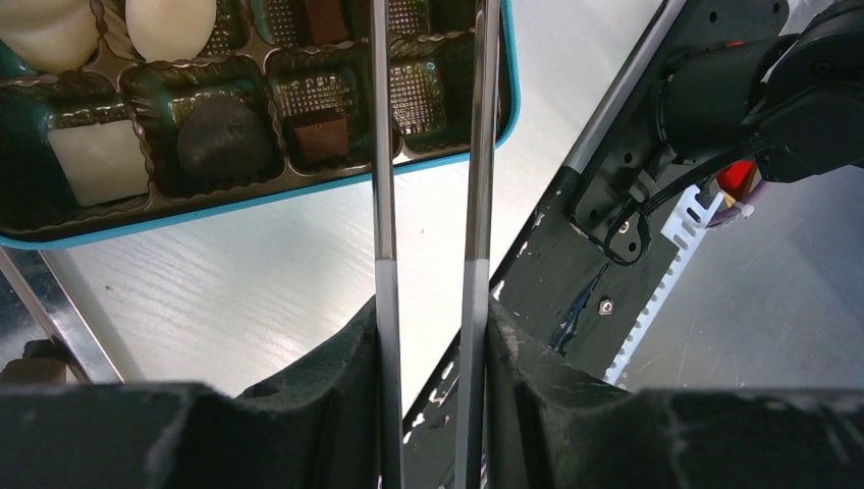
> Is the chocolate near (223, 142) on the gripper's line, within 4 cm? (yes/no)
No.
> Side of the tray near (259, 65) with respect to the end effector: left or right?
left
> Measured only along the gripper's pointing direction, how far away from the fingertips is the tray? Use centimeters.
6.9
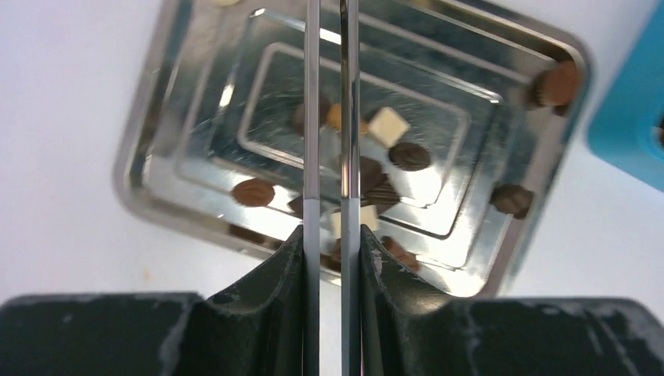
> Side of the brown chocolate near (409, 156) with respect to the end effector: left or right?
right
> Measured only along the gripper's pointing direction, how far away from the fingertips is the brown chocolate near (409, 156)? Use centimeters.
11.2
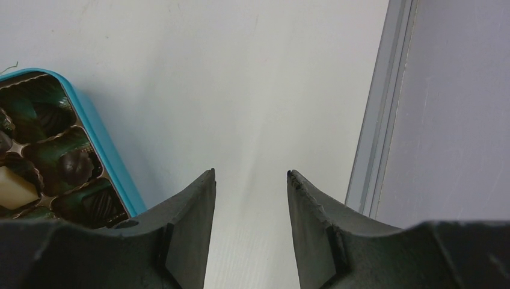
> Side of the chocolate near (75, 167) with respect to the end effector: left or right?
left
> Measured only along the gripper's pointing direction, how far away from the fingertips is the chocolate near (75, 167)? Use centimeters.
3.6
